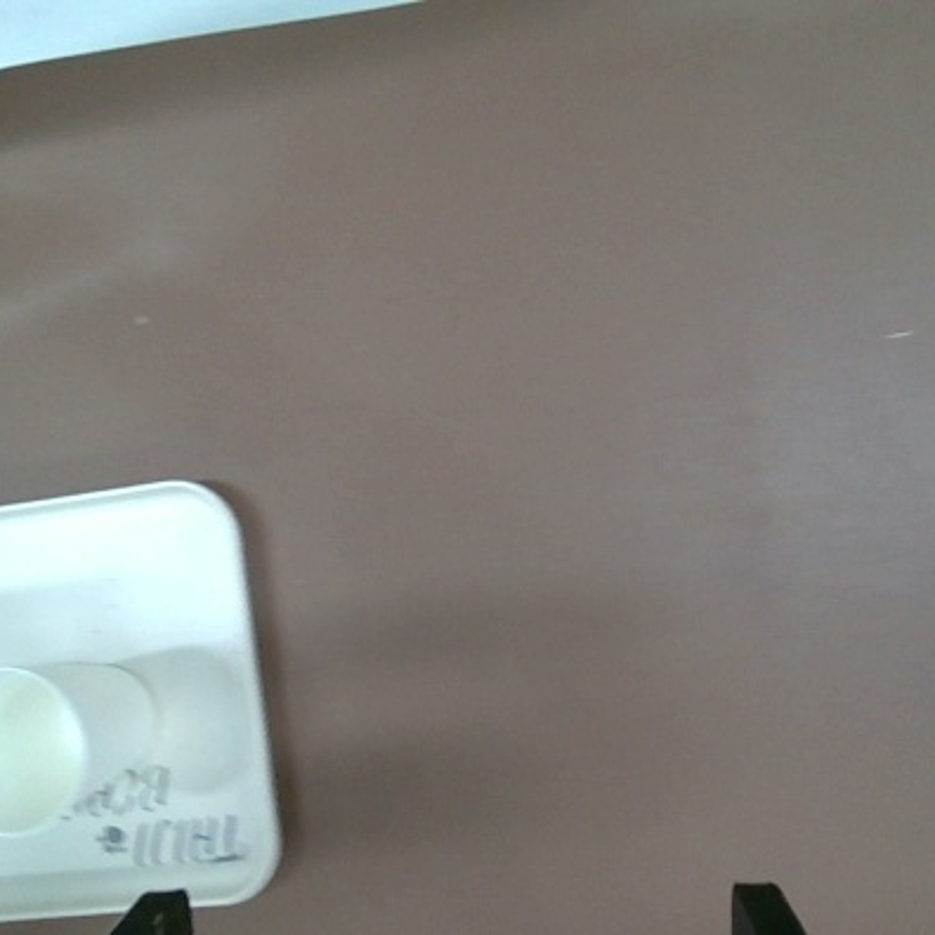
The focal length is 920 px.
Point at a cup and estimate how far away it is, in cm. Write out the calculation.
Position in the image: (22, 737)
Edges: (36, 668), (45, 826)
Apparent size = sqrt((45 - 36)^2 + (826 - 668)^2) = 158 px
True size: about 7.0 cm
Depth = focal length * true size / apparent size = 920 * 7.0 / 158 = 40.8 cm
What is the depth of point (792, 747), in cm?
44.0
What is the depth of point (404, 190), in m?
0.460
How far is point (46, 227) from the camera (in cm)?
48.6
